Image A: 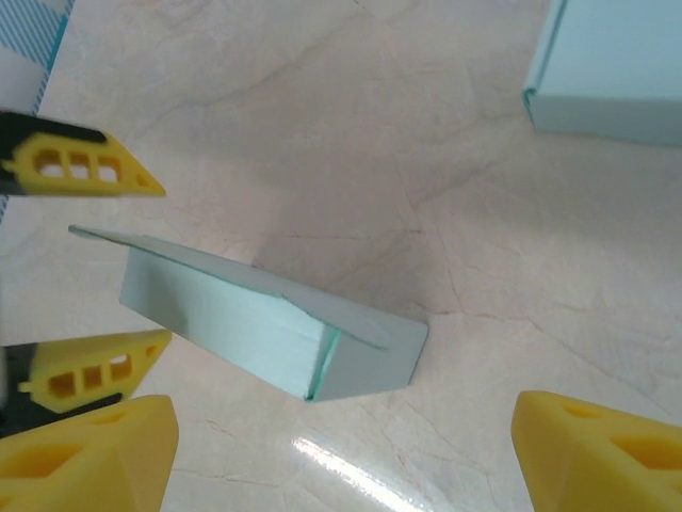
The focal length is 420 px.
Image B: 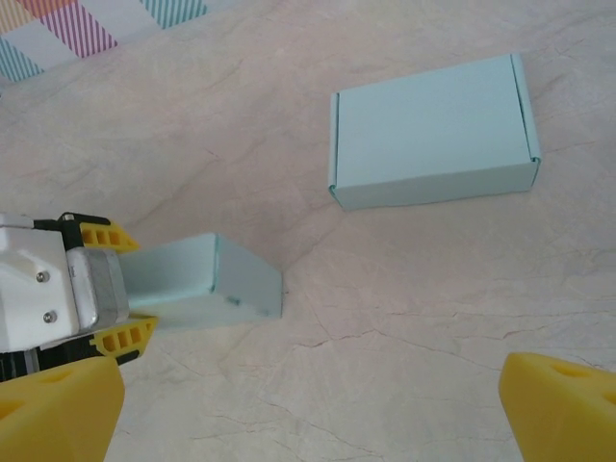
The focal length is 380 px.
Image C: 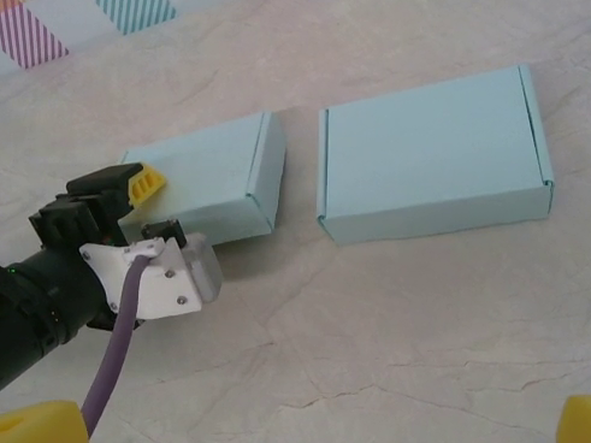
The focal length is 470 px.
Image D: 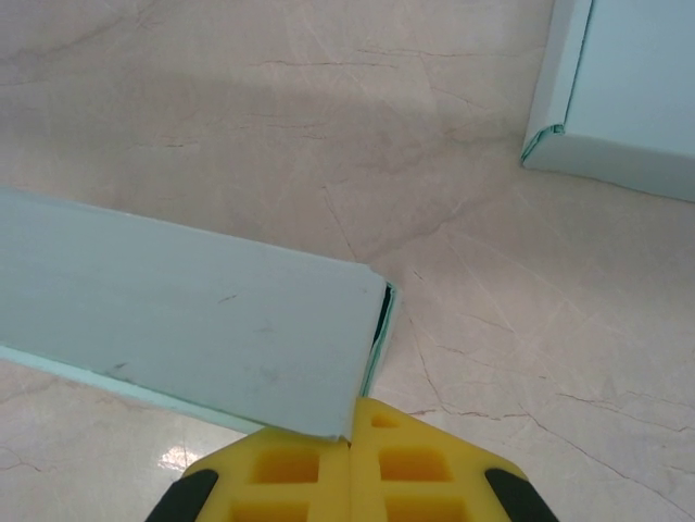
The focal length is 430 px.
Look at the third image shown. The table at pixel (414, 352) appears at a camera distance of 12.0 inches.
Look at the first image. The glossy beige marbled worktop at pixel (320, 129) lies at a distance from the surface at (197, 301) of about 7.1 inches.
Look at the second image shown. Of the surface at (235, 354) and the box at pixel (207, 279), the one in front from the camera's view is the box at pixel (207, 279).
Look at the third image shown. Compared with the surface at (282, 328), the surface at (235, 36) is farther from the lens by 7.5 inches.
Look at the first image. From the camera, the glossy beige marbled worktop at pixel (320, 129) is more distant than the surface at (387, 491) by 3.0 inches.
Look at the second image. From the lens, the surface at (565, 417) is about 2.8 inches away.
